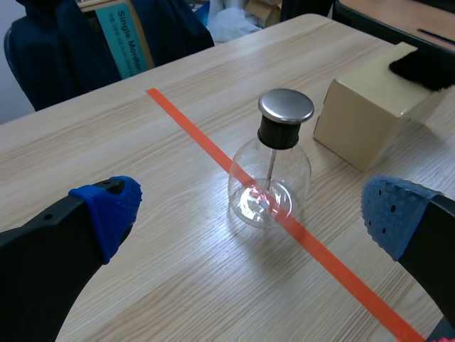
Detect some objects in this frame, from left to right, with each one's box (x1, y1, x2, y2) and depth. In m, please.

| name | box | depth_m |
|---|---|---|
| cardboard monitor box | [78, 0, 154, 79] | 0.545 |
| orange tape strip | [146, 88, 424, 341] | 0.282 |
| white plastic bag | [207, 8, 261, 43] | 2.194 |
| clear glass bottle | [228, 89, 314, 228] | 0.284 |
| beige box | [314, 43, 447, 171] | 0.344 |
| black fuzzy object | [389, 48, 455, 91] | 0.358 |

